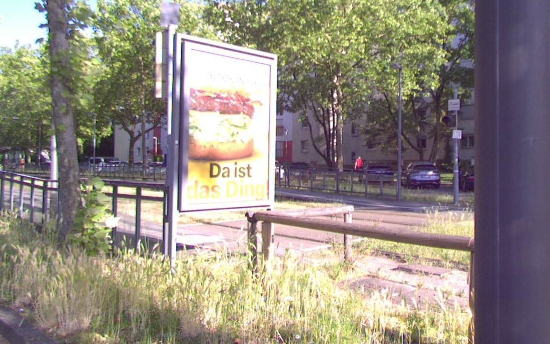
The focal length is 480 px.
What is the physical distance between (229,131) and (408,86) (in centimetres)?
2776

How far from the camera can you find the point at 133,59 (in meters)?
30.2

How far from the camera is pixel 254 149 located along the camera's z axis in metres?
6.11

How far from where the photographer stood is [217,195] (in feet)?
18.9

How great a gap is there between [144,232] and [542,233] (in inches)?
298

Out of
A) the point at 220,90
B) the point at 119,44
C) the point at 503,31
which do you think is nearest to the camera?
the point at 503,31

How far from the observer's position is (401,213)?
1291cm

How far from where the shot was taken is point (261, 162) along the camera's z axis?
6.22 meters

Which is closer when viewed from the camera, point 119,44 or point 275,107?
point 275,107

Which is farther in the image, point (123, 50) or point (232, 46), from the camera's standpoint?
point (123, 50)

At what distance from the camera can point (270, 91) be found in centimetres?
629

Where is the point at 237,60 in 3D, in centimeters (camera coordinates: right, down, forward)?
(-44, -132, 592)

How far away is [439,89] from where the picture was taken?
35.8 meters

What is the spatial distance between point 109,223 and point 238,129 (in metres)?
1.94

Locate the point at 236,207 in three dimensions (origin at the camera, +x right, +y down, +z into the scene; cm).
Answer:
(-45, 41, 597)

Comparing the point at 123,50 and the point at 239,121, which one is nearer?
the point at 239,121

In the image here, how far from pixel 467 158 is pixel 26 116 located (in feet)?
164

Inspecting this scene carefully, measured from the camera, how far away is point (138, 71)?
35.7 m

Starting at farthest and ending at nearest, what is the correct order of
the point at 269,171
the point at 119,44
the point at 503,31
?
the point at 119,44 → the point at 269,171 → the point at 503,31

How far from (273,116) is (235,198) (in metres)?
1.16

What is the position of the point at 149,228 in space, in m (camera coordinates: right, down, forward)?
(-2.49, 1.11, 10.18)

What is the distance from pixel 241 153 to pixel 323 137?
45.6 m

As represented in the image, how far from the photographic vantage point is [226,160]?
229 inches
